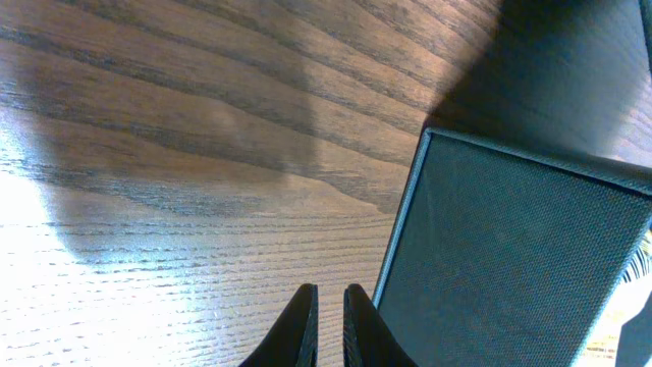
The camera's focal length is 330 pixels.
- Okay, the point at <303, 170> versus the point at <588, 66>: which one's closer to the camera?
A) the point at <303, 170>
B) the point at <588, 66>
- A
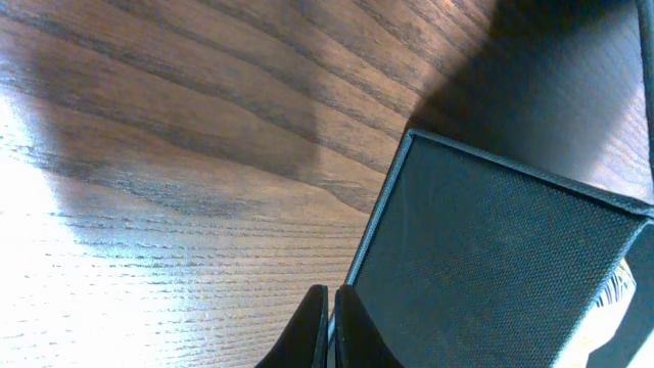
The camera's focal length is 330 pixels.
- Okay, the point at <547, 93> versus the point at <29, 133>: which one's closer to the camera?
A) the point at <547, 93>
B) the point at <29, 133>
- B
